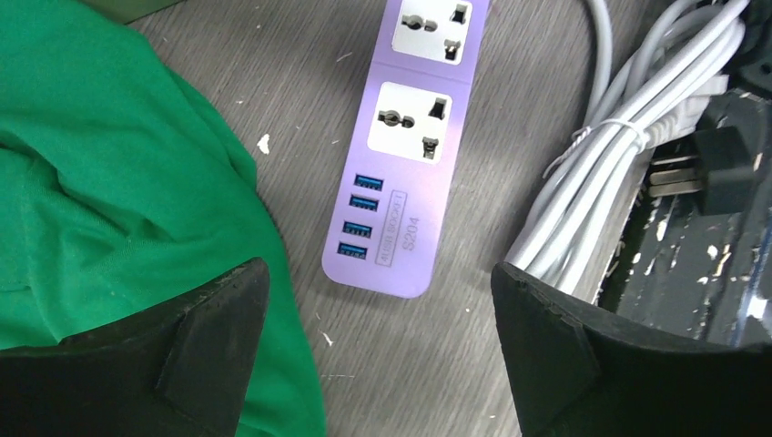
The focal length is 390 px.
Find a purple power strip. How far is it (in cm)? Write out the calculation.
Pixel: (379, 255)
Opposite edges: (355, 128), (457, 151)
Size in pixels = √((457 − 355)² + (151 − 128)²) = 105 px
True size ≈ 4.8 cm
Distance from the camera = focal length × true size / size in pixels = 390 × 4.8 / 105 = 17.8 cm
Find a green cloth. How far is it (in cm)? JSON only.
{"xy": [135, 216], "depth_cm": 16.7}
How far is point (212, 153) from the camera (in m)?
0.18
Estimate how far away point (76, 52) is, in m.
0.17
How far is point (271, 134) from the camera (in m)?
0.21
